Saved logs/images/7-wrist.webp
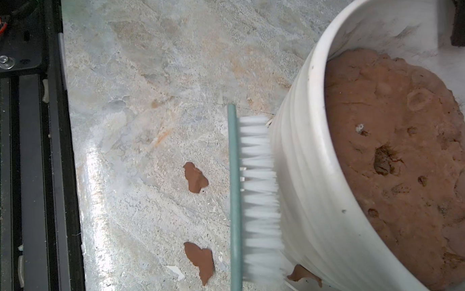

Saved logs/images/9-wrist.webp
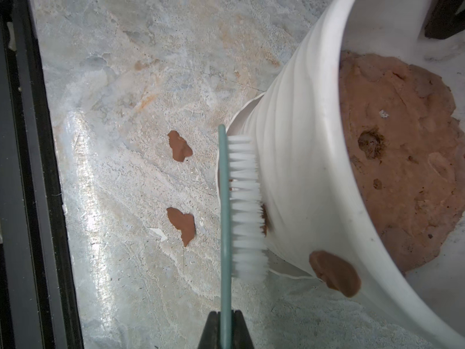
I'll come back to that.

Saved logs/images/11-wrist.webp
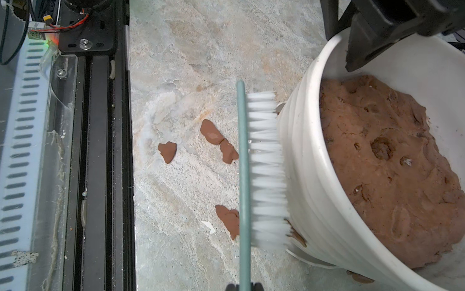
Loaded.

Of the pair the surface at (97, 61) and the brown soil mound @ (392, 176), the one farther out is the surface at (97, 61).
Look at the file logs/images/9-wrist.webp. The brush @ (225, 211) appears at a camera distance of 86mm.
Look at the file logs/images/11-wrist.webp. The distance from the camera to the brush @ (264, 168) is 96mm.
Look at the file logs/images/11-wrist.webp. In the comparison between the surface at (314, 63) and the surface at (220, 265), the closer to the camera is the surface at (314, 63).
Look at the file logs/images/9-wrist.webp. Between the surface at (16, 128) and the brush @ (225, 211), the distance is 222mm.
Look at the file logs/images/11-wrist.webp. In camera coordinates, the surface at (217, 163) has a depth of 280mm.
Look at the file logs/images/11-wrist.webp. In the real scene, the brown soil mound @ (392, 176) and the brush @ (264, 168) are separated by 123mm, point to point.
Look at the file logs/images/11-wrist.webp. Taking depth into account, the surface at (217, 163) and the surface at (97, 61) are 202mm apart.
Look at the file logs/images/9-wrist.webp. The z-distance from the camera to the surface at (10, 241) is 168mm.
